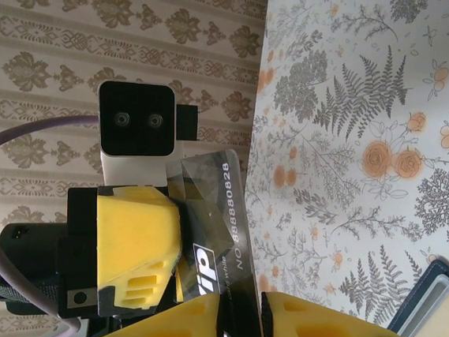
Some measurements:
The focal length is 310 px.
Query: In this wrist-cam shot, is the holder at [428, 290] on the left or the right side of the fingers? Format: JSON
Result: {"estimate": "right"}
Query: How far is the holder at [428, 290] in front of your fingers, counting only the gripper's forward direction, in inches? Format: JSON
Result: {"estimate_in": 5.0}
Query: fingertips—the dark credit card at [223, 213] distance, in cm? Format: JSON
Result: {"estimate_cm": 3.1}
